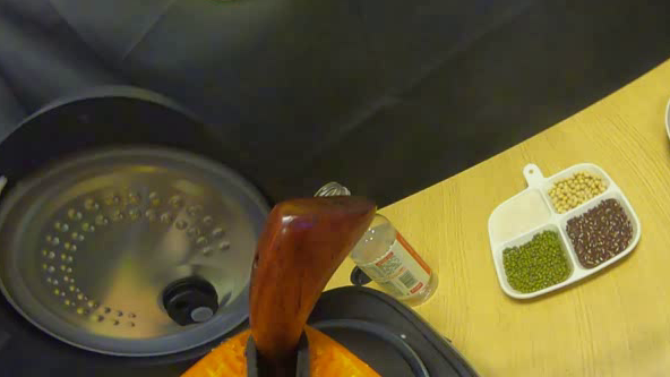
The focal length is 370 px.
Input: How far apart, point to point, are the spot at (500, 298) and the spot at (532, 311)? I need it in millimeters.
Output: That's roughly 48 millimeters.
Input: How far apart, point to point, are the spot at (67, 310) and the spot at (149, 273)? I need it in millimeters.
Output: That's roughly 82 millimeters.
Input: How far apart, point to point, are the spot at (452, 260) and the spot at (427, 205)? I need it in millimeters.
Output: That's roughly 156 millimeters.
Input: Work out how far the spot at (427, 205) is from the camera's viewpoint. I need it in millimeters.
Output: Depth: 593 millimeters.
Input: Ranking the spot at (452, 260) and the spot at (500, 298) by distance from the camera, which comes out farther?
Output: The spot at (452, 260) sits farther back.
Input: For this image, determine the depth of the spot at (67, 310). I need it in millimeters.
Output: I'd estimate 204 millimeters.
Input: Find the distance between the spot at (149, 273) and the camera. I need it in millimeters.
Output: Approximately 226 millimeters.
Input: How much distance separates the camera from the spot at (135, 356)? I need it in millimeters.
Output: Maybe 240 millimeters.
